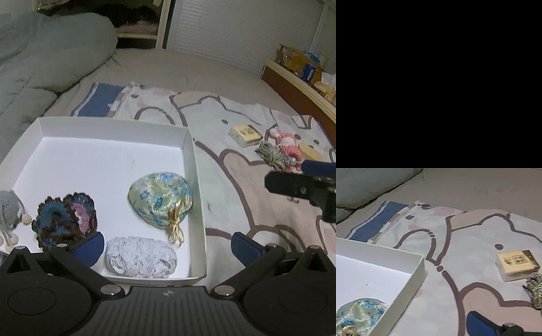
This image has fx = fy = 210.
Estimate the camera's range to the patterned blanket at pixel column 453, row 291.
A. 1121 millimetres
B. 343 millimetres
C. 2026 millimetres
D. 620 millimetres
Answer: B
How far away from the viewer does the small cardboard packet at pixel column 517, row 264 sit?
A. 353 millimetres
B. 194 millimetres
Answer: A
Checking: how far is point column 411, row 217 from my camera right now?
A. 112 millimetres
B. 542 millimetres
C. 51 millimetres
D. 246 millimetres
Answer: B
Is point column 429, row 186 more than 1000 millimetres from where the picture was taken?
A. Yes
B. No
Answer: B
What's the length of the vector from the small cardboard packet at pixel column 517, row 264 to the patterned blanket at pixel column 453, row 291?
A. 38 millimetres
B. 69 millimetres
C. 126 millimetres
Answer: C
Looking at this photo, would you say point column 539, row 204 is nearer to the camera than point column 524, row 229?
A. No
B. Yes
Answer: A
